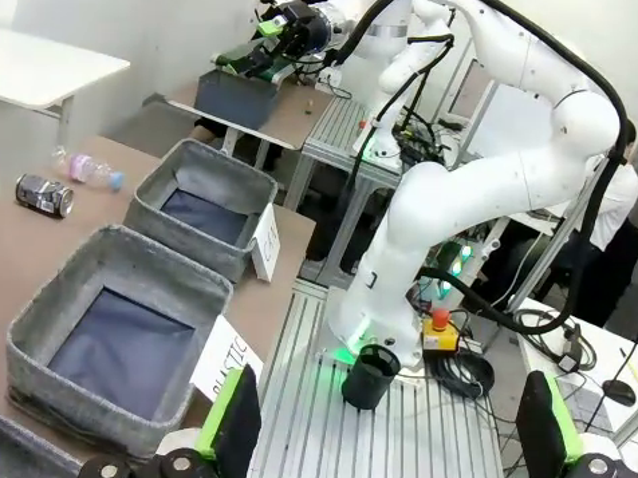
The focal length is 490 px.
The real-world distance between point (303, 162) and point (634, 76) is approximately 2.88 m.
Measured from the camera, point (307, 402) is 0.86 m away.
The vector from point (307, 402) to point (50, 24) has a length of 2.10 m.
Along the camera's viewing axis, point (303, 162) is 2.04 m out.
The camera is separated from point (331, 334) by 1.02 m.
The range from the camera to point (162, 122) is 3.34 m.
